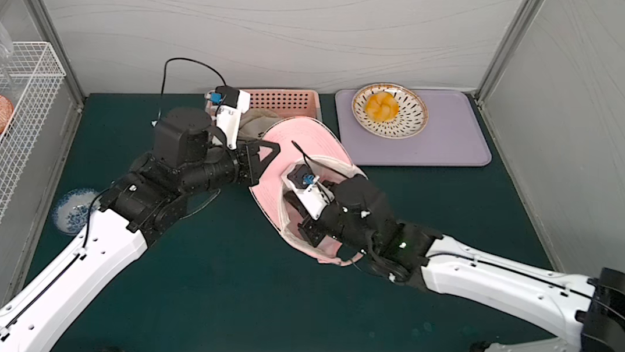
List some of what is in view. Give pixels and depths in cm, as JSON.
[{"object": "white speckled plate", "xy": [411, 120], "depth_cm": 116.4}, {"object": "lilac plastic tray", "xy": [453, 133], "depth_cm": 113.5}, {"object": "yellow bread roll", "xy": [382, 106], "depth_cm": 116.7}]
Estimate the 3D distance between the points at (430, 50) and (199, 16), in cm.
63.0
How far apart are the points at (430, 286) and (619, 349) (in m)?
0.193
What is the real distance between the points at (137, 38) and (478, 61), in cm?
93.2
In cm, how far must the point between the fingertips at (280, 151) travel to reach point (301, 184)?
7.1
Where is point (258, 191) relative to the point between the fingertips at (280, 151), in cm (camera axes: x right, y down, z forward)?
-3.5, 6.2, -2.6
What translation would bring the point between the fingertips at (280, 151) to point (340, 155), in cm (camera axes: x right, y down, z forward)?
10.4, 0.8, 2.3
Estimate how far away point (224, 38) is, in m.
1.121
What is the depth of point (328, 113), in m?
1.226
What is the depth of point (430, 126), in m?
1.130
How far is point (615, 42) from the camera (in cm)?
81.3
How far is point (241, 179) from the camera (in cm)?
62.8
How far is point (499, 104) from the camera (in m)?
1.215
